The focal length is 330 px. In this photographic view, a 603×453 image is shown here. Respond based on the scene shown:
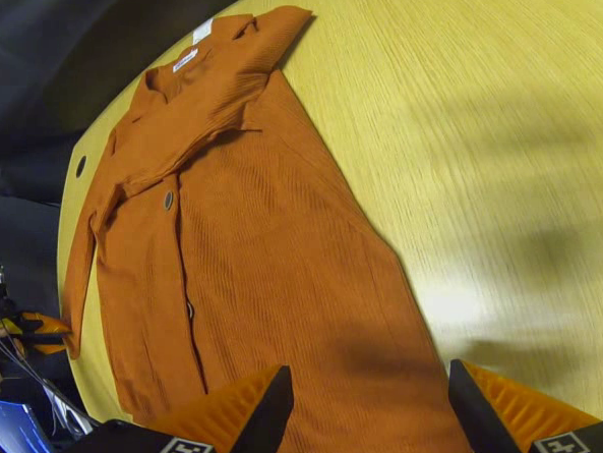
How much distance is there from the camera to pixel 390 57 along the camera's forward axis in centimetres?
24.2

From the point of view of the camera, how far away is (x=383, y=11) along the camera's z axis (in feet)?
0.87

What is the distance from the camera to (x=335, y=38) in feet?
0.94

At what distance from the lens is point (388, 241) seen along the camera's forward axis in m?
0.20

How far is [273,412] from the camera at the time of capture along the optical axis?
0.11 m

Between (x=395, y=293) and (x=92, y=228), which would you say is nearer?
(x=395, y=293)

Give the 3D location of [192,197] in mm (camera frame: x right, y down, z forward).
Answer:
(-110, -32, 314)

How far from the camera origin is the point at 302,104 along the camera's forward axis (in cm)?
27.9

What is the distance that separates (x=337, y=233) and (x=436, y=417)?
0.493 feet

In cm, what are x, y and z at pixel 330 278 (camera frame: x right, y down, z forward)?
(1.9, 3.9, 21.2)

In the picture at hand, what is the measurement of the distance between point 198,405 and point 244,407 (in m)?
0.02

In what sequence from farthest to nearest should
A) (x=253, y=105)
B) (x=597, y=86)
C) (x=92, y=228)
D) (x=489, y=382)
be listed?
(x=92, y=228)
(x=253, y=105)
(x=597, y=86)
(x=489, y=382)

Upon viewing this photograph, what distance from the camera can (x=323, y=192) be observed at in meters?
0.23

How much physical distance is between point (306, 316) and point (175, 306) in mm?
150

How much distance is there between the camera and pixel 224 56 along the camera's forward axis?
353 mm

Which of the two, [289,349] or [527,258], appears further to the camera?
[289,349]

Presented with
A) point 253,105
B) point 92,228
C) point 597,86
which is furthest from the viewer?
point 92,228

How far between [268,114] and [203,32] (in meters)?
0.37

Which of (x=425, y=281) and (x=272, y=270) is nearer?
(x=425, y=281)

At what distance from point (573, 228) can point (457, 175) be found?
84mm

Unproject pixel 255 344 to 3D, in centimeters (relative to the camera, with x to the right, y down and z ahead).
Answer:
(-3.9, 10.2, 23.8)

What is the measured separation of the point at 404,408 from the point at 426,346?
0.166 feet

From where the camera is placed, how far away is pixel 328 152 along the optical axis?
9.54 inches
